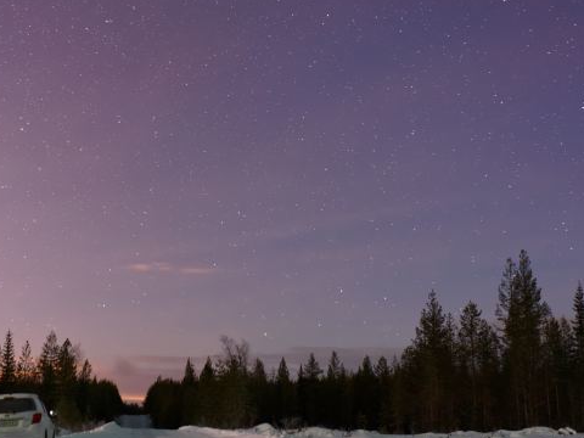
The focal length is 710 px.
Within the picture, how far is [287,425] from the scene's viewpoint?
155ft

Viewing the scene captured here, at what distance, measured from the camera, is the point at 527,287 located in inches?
3370

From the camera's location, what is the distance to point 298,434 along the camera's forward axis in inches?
1300

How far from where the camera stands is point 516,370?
3402 inches

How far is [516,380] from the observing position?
86.8 meters

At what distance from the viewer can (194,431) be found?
66.7 m

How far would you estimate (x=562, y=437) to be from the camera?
2845 centimetres

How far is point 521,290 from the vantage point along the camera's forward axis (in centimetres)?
8611
